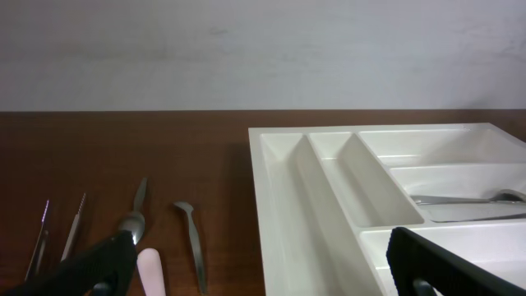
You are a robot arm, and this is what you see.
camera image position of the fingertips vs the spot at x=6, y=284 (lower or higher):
higher
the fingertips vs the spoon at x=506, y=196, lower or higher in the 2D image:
lower
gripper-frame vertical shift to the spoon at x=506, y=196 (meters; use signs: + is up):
-0.152
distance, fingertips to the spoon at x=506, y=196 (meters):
0.443
